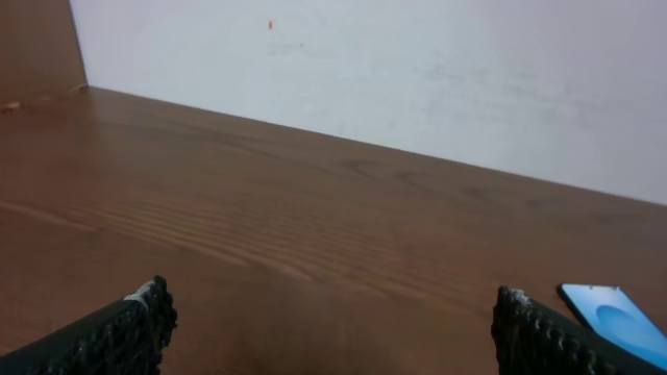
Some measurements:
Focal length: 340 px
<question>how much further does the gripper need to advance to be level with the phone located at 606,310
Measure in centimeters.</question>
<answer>17.9 cm</answer>
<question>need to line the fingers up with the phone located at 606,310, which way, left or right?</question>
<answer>right</answer>
